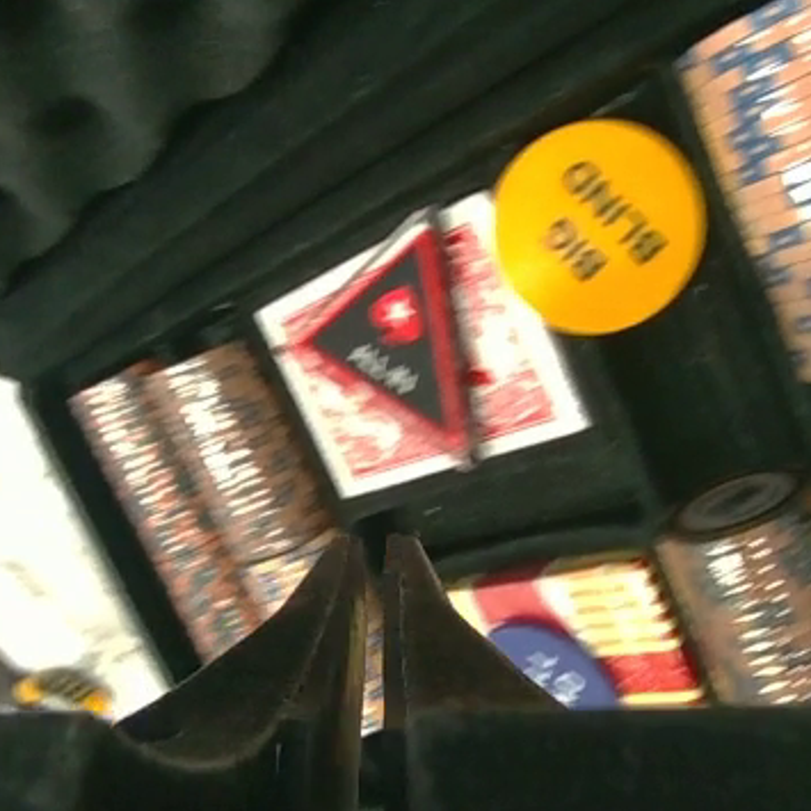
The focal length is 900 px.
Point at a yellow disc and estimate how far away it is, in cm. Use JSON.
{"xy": [599, 225], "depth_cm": 20.7}
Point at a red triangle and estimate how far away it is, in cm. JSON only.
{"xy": [403, 332], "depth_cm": 23.9}
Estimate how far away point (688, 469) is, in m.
0.228
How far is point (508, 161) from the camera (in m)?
0.213
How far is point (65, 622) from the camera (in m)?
0.487
